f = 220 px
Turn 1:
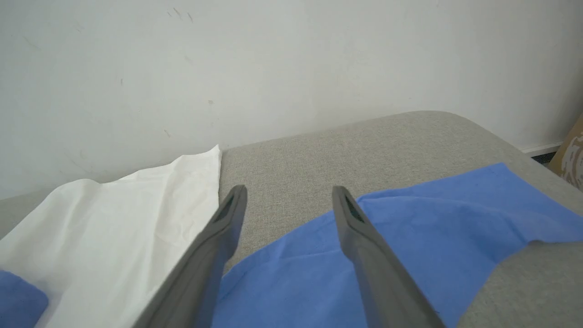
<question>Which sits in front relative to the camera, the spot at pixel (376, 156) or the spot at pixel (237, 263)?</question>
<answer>spot at pixel (237, 263)</answer>
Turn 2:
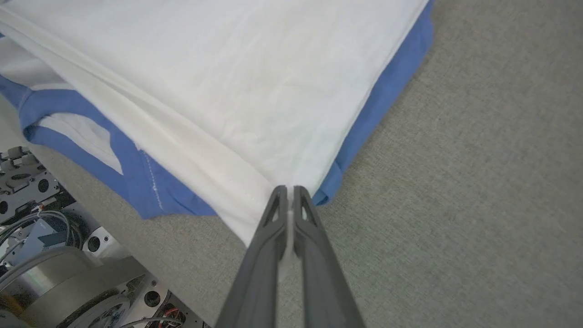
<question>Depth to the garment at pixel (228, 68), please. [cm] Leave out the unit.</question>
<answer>13.5</answer>
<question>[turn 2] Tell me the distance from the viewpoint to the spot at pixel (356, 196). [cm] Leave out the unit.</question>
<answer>13.1</answer>
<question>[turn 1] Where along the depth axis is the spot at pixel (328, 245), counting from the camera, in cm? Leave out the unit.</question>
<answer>19.7</answer>
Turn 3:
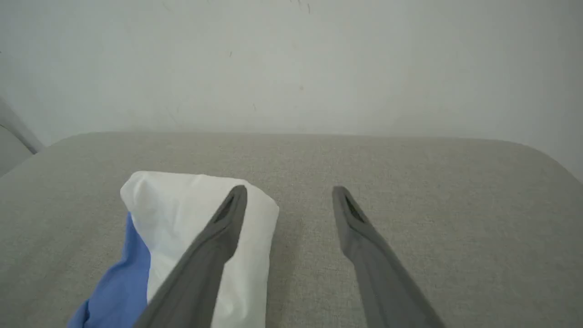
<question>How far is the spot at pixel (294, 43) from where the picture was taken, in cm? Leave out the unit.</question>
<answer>45.6</answer>
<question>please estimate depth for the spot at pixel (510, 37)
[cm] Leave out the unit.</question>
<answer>37.7</answer>
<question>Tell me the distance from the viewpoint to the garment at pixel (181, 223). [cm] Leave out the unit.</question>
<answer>18.6</answer>
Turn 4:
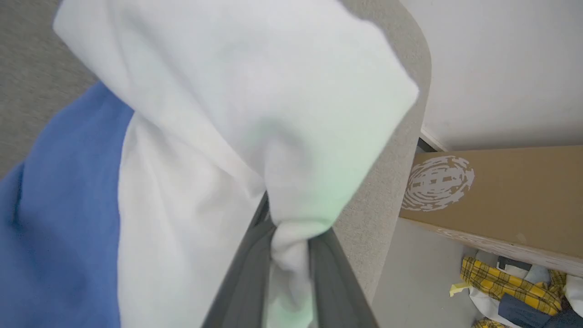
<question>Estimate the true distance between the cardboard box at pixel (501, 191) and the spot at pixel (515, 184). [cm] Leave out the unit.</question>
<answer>3.5</answer>
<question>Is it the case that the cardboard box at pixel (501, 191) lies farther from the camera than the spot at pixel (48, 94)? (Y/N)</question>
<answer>Y</answer>
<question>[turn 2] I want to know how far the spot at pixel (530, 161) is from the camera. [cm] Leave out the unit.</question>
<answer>12.3</answer>
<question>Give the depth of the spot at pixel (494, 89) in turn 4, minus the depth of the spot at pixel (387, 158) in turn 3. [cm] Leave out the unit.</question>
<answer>15.6</answer>
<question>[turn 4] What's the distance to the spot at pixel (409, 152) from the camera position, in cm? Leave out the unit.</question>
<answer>28.3</answer>
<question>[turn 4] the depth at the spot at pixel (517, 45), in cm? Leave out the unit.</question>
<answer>38.0</answer>
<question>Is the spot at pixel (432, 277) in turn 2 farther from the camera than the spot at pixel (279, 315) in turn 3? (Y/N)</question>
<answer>N</answer>
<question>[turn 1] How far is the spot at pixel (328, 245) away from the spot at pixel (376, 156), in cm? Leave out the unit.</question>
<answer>15.0</answer>
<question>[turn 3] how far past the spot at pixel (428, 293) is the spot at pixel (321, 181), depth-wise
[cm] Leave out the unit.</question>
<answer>11.5</answer>
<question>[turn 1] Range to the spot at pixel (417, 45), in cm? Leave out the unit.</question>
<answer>44.8</answer>
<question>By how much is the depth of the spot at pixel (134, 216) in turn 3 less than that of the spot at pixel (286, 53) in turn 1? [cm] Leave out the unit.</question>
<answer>23.6</answer>
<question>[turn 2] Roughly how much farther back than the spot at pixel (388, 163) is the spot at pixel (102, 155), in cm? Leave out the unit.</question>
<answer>2.1</answer>
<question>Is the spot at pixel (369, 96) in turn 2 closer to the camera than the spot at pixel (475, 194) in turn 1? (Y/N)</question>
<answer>Y</answer>
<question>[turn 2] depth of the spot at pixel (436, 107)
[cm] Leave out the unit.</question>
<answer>12.9</answer>
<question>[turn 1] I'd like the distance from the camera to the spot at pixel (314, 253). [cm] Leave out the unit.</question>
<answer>19.3</answer>
